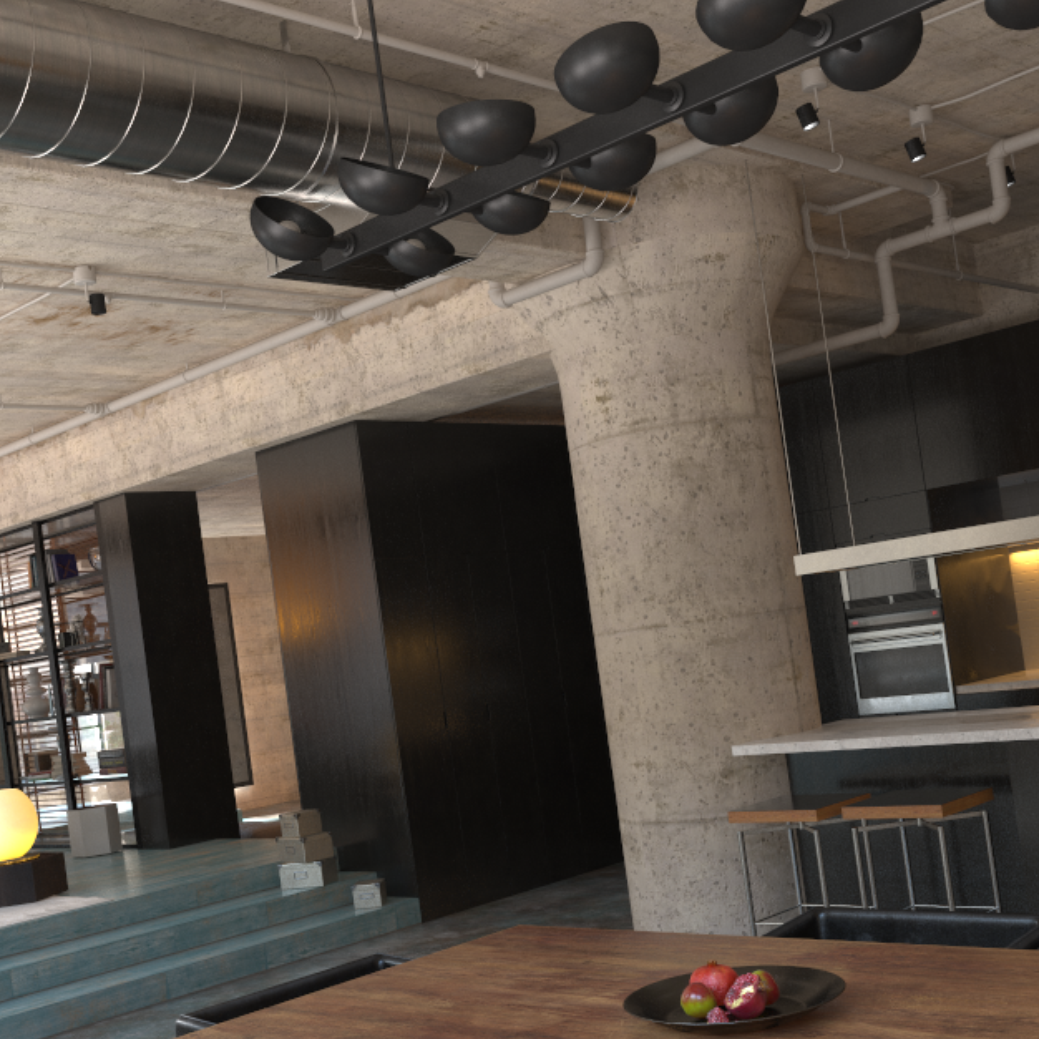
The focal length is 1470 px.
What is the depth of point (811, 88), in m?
6.165
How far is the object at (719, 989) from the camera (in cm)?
291.7
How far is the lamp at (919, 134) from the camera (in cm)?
687.7
